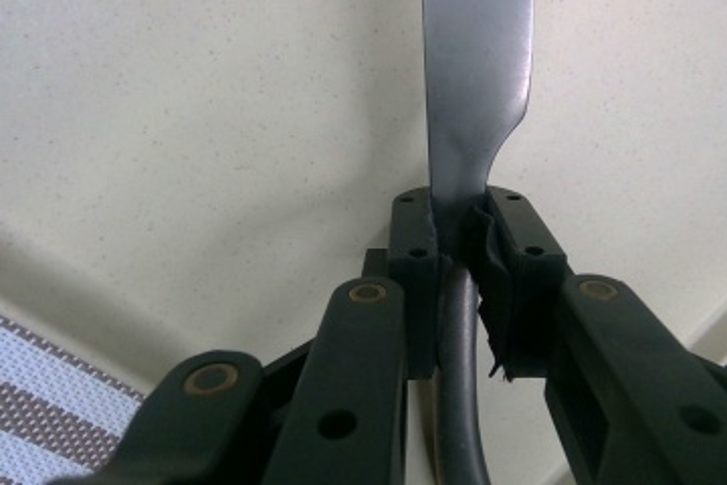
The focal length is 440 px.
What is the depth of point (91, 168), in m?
0.096
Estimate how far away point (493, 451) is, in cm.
15.3
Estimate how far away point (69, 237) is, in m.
0.098
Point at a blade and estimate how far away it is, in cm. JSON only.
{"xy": [477, 31], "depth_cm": 8.4}
